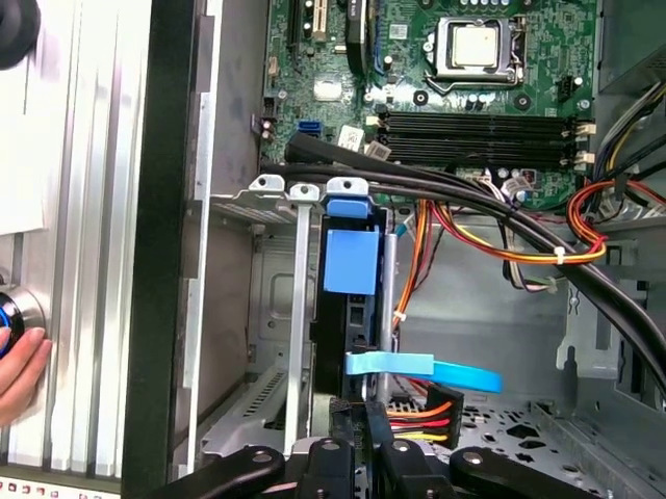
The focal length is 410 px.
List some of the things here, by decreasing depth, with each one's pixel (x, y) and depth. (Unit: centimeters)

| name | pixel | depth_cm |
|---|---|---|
| white paper sheet | [22, 174] | 35.3 |
| green motherboard | [312, 79] | 31.7 |
| silver computer processor | [472, 46] | 30.3 |
| thick black cable | [617, 172] | 28.3 |
| thick black cable | [300, 146] | 25.2 |
| thick black cable | [325, 169] | 24.8 |
| thick black cable | [641, 333] | 19.6 |
| black power connector | [437, 395] | 17.7 |

